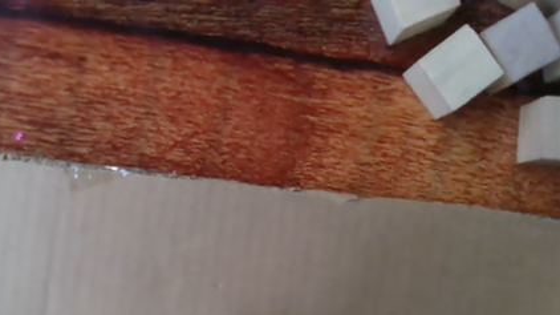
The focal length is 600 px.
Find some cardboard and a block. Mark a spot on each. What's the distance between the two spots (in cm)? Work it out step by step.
Cardboard: at (25, 294), depth ≈ 31.7 cm
Block: at (453, 73), depth ≈ 29.0 cm
Gap in the image plane ≈ 24.2 cm
Depth gap = 31.7 - 29.0 = 2.7 cm
Total distance = √(gap in the image plane² + depth gap²) = √(24.2² + 2.7²) = 24.4 cm
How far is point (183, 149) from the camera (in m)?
0.322
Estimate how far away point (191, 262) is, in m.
0.316
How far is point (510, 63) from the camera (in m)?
0.289
